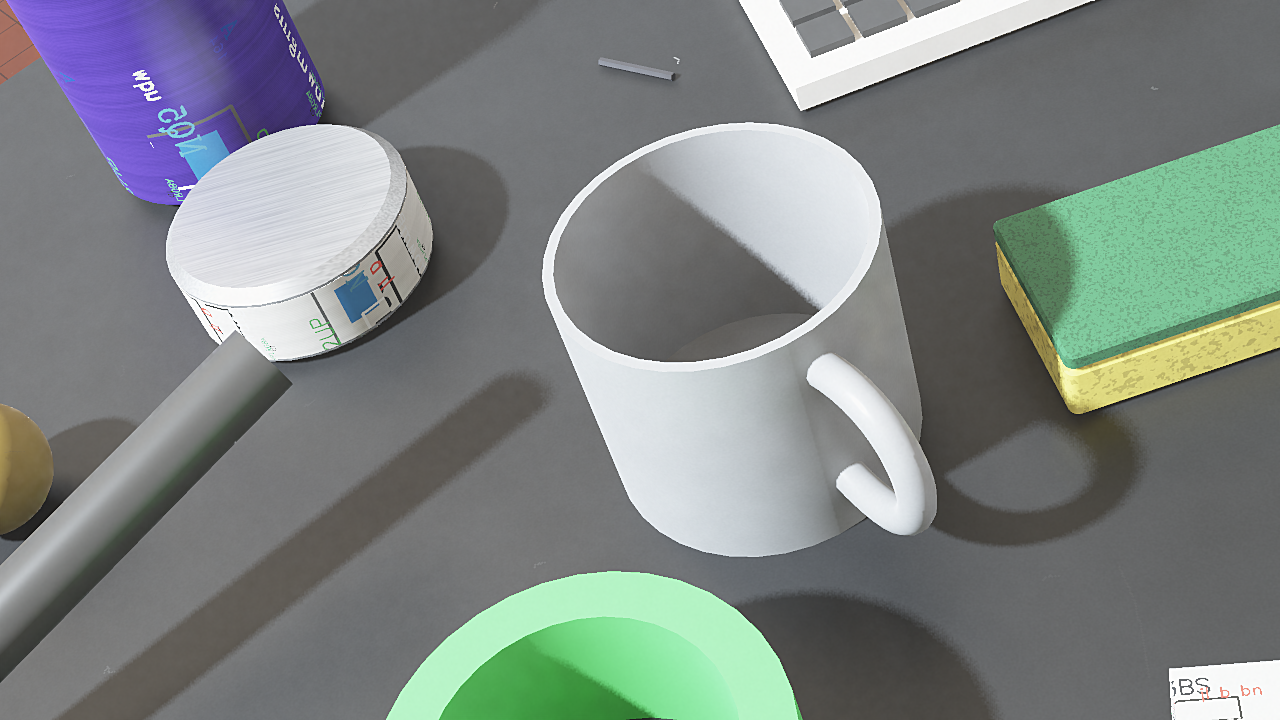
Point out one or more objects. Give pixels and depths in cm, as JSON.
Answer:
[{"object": "mug", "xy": [725, 286], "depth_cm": 53.3}]

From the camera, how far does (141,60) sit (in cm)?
60.1

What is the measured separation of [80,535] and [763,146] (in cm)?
21.2

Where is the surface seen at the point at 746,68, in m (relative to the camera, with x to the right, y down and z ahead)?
(0.038, -0.103, 0.630)

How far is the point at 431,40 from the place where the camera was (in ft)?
2.262

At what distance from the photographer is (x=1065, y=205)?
1.676ft

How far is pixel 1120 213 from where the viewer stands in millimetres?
504

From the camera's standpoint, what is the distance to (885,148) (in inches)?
23.02

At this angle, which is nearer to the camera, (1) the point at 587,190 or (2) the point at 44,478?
(1) the point at 587,190

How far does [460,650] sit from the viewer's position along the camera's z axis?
433mm

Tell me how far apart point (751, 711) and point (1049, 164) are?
23.7 cm

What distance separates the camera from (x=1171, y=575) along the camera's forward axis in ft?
1.485

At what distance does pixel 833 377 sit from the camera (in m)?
0.432

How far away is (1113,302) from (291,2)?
392 millimetres

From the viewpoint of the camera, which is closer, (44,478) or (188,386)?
(188,386)

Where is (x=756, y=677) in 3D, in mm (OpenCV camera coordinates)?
(27, 73, 407)

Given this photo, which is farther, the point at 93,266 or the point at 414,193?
the point at 93,266

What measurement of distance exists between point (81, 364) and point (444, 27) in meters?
0.193
